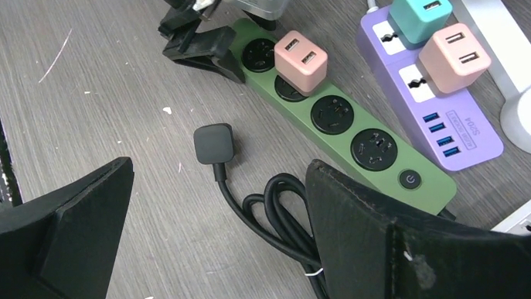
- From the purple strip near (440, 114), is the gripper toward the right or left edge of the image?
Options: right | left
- left
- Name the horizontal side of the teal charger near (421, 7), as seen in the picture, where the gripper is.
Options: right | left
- left
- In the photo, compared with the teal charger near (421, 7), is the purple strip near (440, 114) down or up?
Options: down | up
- down
